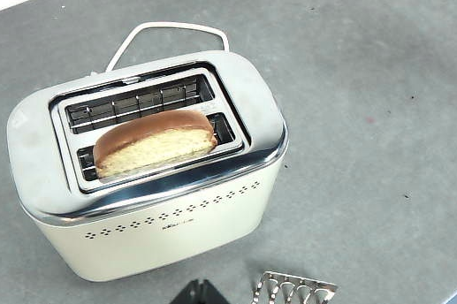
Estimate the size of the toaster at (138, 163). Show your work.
Physical size ~ 24.8 cm
Opposite edges: (39, 227), (265, 83)
Apparent size = sqrt((265 - 39)**2 + (227 - 83)**2) = 268 px
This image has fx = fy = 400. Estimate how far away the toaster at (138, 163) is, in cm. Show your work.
Distance = focal length * physical size / apparent size = 400 * 24.8 / 268 = 37.0 cm
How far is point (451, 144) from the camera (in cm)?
58.8
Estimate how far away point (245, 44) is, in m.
0.677
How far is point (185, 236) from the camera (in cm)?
41.8
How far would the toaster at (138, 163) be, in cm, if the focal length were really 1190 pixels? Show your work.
Distance = focal length * physical size / apparent size = 1190 * 24.8 / 268 = 110.1 cm
